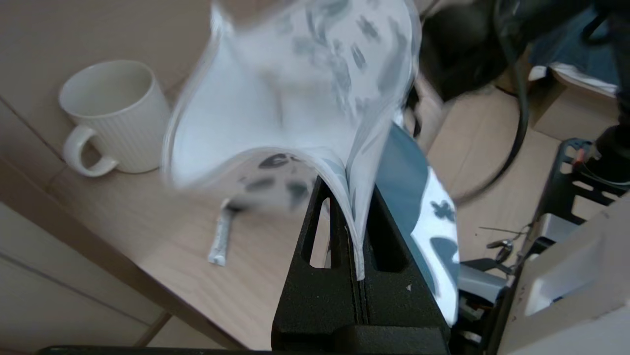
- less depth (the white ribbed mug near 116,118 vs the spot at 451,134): the white ribbed mug near 116,118
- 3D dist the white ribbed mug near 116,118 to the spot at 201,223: 13 cm
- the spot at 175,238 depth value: 34 cm
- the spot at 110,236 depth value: 34 cm
